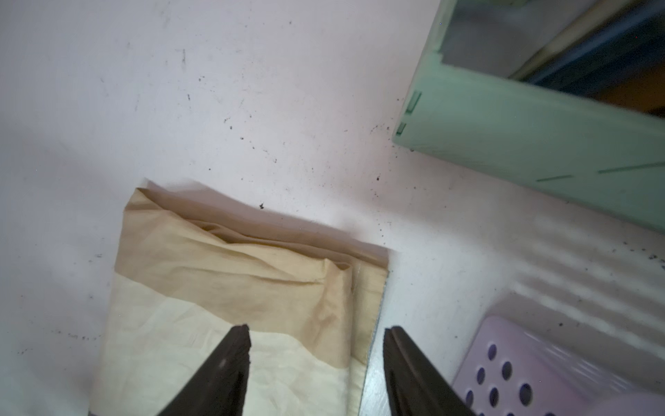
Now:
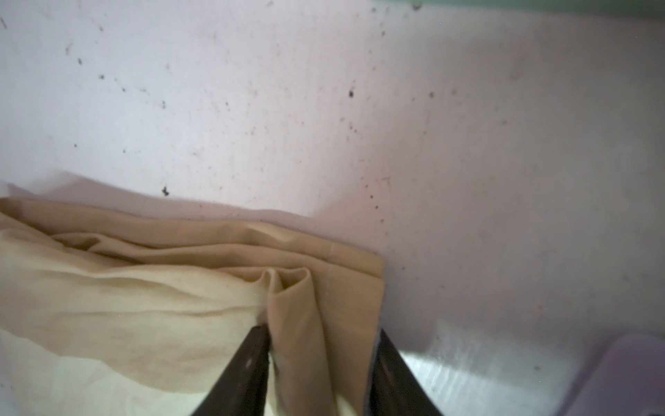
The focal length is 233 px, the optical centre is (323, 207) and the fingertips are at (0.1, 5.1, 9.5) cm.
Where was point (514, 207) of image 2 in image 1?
[448, 247]
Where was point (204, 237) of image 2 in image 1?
[287, 238]
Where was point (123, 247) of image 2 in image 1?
[235, 234]
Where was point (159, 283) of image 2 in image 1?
[257, 258]
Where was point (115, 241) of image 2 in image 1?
[229, 230]
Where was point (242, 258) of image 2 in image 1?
[310, 252]
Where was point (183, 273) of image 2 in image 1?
[276, 250]
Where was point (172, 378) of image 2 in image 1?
[246, 320]
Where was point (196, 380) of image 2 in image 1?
[261, 323]
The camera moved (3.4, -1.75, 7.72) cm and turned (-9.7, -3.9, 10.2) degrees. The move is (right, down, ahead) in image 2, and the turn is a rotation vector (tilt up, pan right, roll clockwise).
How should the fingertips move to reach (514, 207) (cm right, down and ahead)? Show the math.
Same point in image 1: (448, 247)
Lens distortion: small
With the camera's turn undone = (448, 247) rotated by (9.7, 3.9, -10.2) degrees = (470, 183)
Disparity in x = 470 - 514 = -44 px
Pixels from centre = 470 - 323 = 147 px
Depth = (focal length * move right - pixels from centre * move ahead) / disparity = (233 * 3.4 - 147 * 7.72) / (-44) = (792.2 - 1134.84) / (-44) = -342.64 / (-44) = 7.8 cm
Right of the camera = (x - centre x) * depth / focal length = (514 - 323) * 7.8 / 233 = 6.4 cm
Down from the camera = (y - centre y) * depth / focal length = (207 - 207) * 7.8 / 233 = 0.0 cm
From the fingertips = (right, down, depth) - fingertips = (6.4, 0.0, 7.8) - (0.1, 5.1, 9.5) = (6.3, -5.1, -1.7) cm
Is that point where the fingertips would close? no
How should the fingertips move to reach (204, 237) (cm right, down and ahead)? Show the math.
Same point in image 1: (287, 238)
Lens distortion: small
With the camera's turn undone = (287, 238) rotated by (9.7, 3.9, -10.2) degrees = (306, 203)
Disparity in x = 306 - 204 = 102 px
Pixels from centre = 306 - 323 = -17 px
Depth = (focal length * move right - pixels from centre * move ahead) / disparity = (233 * 3.4 - (-17) * 7.72) / 102 = (792.2 - (-131.24)) / 102 = 923.44 / 102 = 9.1 cm
Right of the camera = (x - centre x) * depth / focal length = (204 - 323) * 9.1 / 233 = -4.6 cm
Down from the camera = (y - centre y) * depth / focal length = (237 - 207) * 9.1 / 233 = 1.2 cm
From the fingertips = (right, down, depth) - fingertips = (-4.6, 1.2, 9.1) - (0.1, 5.1, 9.5) = (-4.7, -3.9, -0.4) cm
Is that point where the fingertips would close? no
